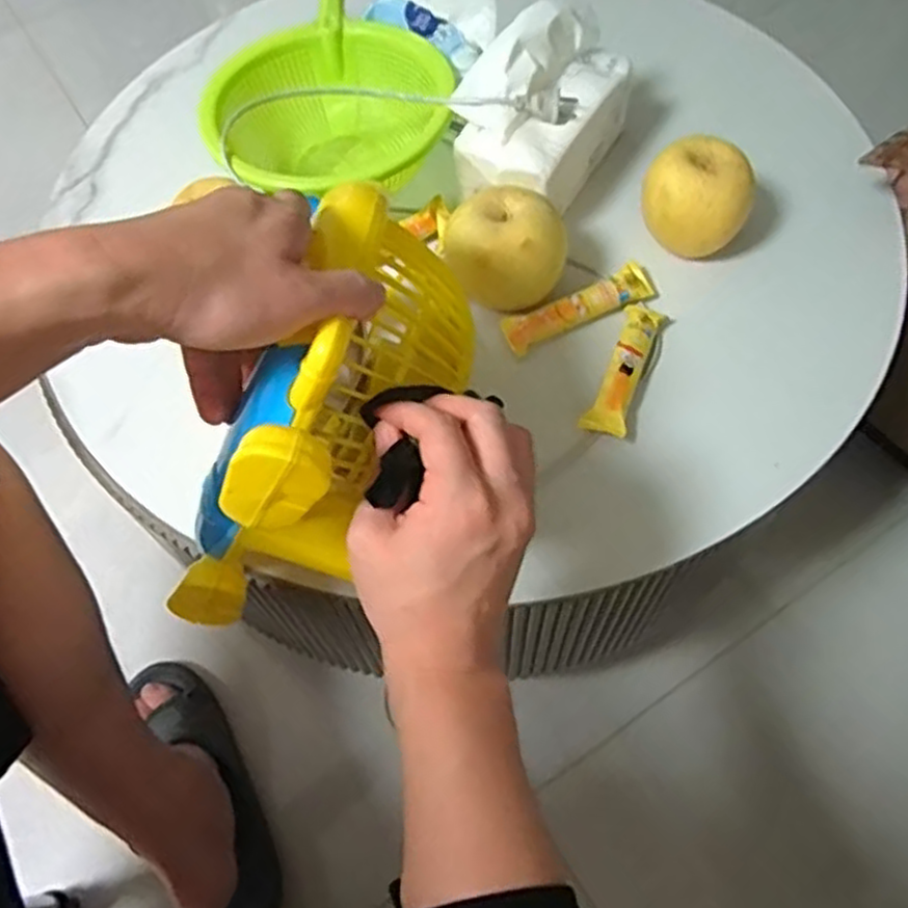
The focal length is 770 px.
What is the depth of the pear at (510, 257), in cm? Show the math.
Edges: (438, 249), (567, 249)
Actual size ≈ 10.6 cm
Size in pixels = 567 - 438 = 129 px
Depth = focal length · actual size / size in pixels = 770 · 10.6 / 129 = 63.3 cm
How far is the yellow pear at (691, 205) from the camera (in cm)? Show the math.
Edges: (698, 135), (698, 260)
Actual size ≈ 10.7 cm
Size in pixels = 260 - 135 = 125 px
Depth = focal length · actual size / size in pixels = 770 · 10.7 / 125 = 65.9 cm
